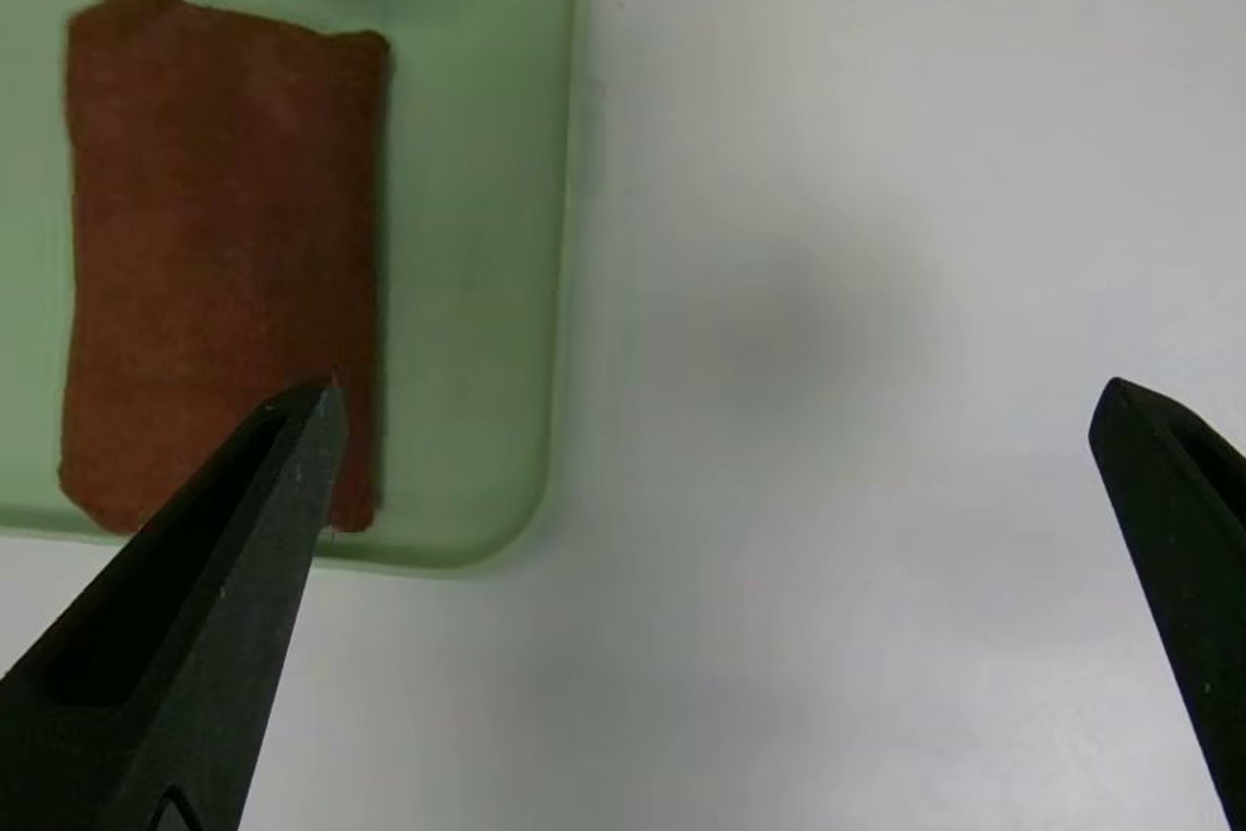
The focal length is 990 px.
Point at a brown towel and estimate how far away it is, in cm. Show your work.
Pixel: (222, 103)
Edge pixels: (75, 261), (374, 270)
Apparent size = sqrt((374 - 75)^2 + (270 - 261)^2) = 299 px
Physical size: about 7.3 cm
Distance from the camera = focal length * physical size / apparent size = 990 * 7.3 / 299 = 24.2 cm
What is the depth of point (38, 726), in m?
0.075
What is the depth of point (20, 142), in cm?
30.9
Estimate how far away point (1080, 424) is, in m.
0.256
